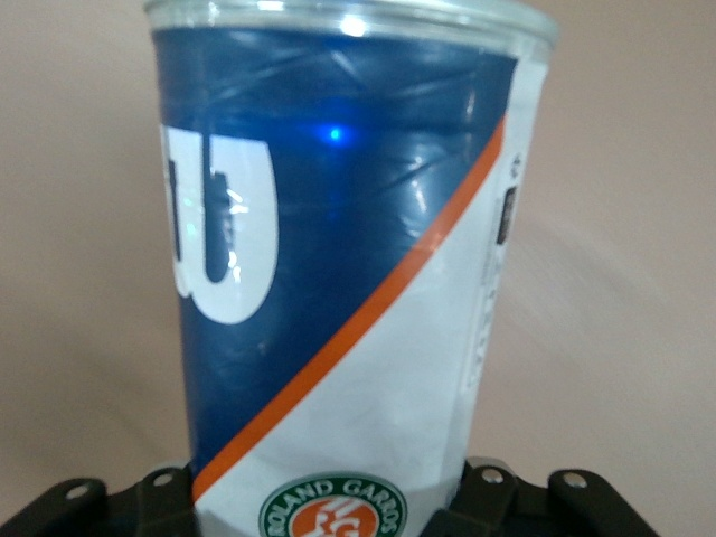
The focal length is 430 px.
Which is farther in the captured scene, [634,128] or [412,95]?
[634,128]

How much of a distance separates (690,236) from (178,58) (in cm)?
24.0

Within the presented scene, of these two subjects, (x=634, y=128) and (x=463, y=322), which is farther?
(x=634, y=128)

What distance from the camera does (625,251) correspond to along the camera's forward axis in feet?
0.710

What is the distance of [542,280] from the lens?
0.223m

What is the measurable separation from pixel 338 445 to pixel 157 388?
0.212 m

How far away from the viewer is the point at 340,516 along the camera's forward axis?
0.282 feet

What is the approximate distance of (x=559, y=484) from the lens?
0.334ft

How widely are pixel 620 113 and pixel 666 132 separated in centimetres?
2.4

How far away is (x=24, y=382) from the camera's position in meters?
0.266

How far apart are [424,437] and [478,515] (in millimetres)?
26

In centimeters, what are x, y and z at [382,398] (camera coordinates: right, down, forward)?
(0.4, 2.4, 8.0)

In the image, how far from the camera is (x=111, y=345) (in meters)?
0.256

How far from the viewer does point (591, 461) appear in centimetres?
22.9

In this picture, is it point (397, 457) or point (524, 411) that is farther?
point (524, 411)

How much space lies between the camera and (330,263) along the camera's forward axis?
7.2cm

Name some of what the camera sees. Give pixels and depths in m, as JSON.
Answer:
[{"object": "tennis can", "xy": [348, 281], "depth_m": 0.073}]

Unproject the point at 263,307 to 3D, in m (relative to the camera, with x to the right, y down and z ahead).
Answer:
(-0.017, 0.006, 0.076)
